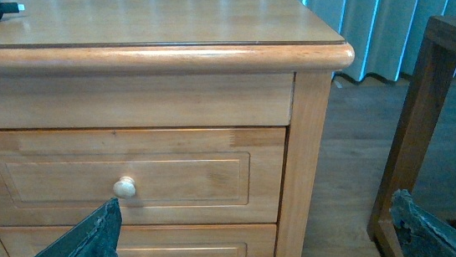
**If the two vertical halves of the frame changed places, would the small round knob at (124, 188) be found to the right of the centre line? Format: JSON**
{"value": "yes"}

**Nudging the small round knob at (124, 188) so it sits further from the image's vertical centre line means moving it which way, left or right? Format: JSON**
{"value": "left"}

